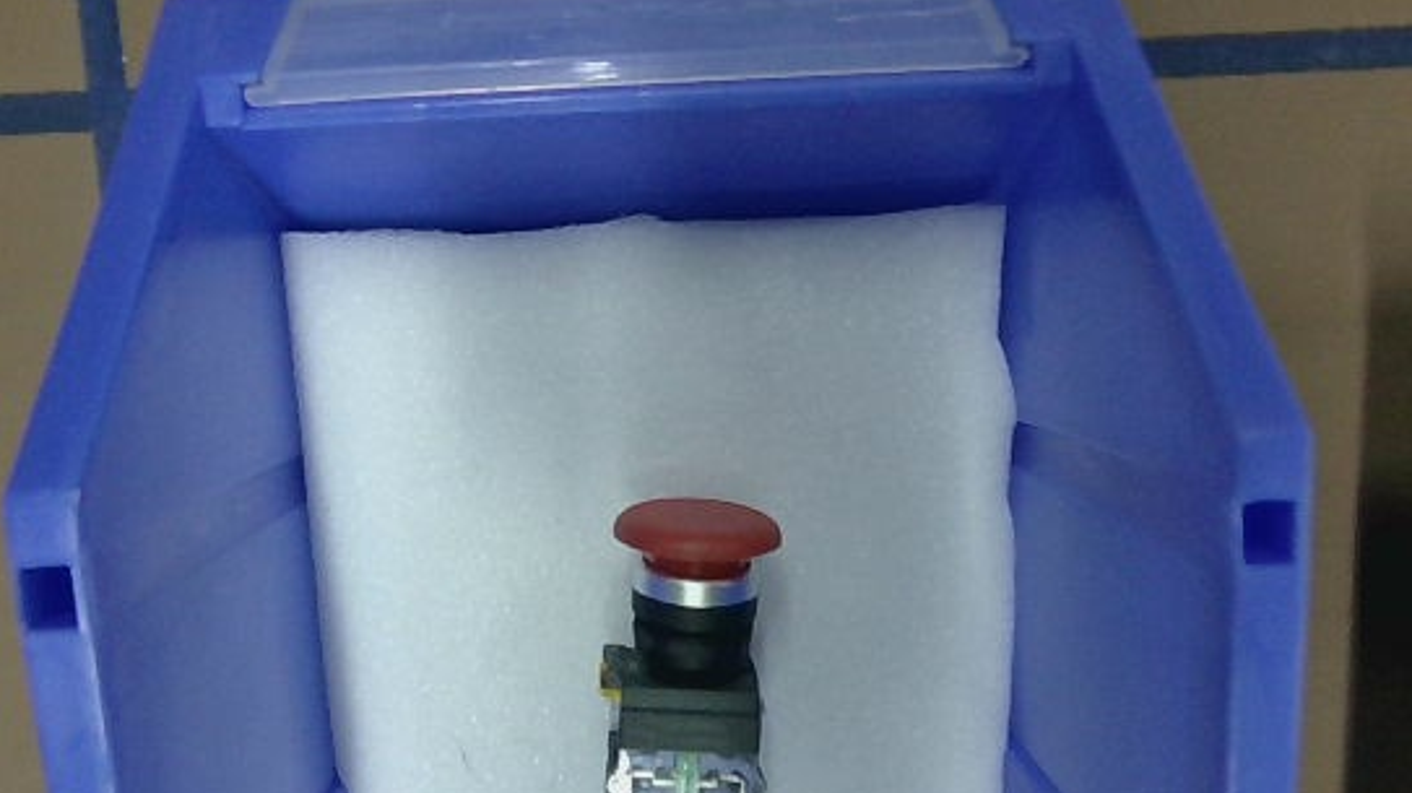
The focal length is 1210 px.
> I want to know how far the glossy red mushroom-capped button is from the camera.
The depth is 10.4 inches.
> how long is the glossy red mushroom-capped button actually, not in the image
I'd guess 1.4 inches.
